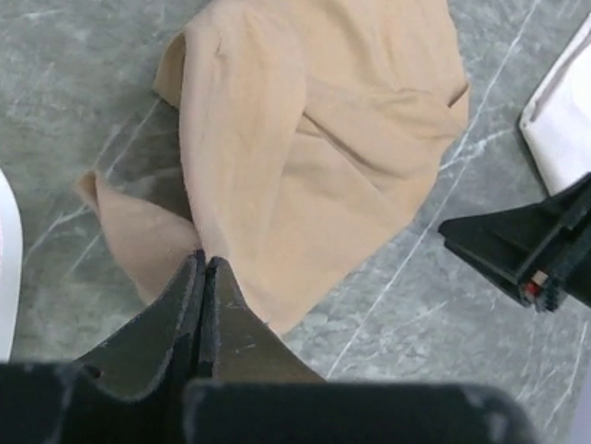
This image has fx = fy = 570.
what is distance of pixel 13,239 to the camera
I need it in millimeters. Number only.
266
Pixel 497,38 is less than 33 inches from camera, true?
Yes
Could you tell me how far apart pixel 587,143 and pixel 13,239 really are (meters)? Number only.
0.655
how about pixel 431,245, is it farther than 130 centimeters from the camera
No
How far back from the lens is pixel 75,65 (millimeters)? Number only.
354
